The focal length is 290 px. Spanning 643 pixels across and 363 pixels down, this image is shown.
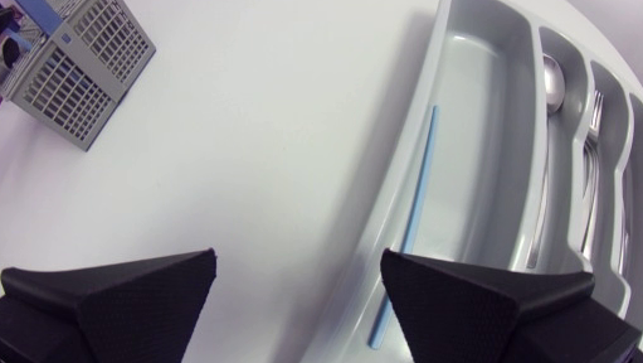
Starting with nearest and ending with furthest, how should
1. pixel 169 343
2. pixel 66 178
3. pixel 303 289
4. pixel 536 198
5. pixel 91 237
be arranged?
pixel 169 343 < pixel 536 198 < pixel 303 289 < pixel 91 237 < pixel 66 178

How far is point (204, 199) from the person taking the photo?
199mm

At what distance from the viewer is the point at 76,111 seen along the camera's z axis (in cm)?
18.9

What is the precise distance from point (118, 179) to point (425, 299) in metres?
0.26

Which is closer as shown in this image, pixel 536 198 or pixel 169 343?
pixel 169 343

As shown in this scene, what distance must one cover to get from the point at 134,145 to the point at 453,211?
0.27 meters

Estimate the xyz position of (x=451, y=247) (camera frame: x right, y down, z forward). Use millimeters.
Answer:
(87, 43, 173)

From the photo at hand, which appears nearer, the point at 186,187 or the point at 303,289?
the point at 303,289

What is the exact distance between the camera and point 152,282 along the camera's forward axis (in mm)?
58

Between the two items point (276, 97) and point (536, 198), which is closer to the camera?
point (536, 198)

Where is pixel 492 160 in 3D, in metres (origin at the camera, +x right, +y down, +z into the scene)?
(0.131, -0.016, 0.190)

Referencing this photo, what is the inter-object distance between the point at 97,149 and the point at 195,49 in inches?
5.78

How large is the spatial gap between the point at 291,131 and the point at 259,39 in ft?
0.38

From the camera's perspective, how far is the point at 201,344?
0.533 ft

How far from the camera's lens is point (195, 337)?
0.539 ft

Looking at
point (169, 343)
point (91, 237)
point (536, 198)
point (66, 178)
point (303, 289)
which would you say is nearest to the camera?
point (169, 343)

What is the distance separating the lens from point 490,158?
7.54 inches

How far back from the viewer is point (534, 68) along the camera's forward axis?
0.513 ft

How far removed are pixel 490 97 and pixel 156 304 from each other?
0.859 feet

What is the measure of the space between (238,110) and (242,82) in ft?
0.10

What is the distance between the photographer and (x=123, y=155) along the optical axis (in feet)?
0.72

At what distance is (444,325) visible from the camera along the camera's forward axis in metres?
0.06

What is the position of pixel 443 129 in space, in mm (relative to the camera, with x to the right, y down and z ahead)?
(93, -40, 202)
